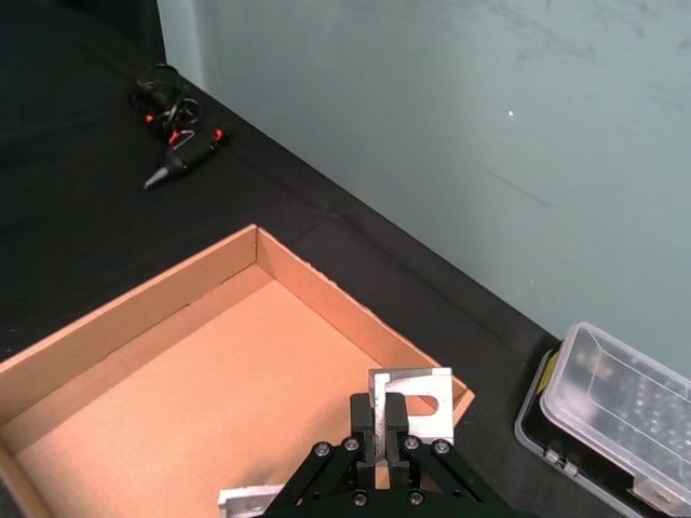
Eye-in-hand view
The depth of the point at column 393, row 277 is 37.3 centimetres.
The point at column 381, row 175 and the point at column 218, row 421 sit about 58.7 centimetres from each other.
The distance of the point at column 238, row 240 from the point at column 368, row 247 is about 12.6 centimetres.
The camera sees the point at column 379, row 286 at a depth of 36.4 centimetres.
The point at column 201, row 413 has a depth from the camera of 26.2 centimetres.
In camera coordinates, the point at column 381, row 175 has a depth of 77.0 centimetres.
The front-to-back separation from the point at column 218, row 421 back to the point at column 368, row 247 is 13.2 centimetres.
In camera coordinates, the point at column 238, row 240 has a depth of 31.9 centimetres.
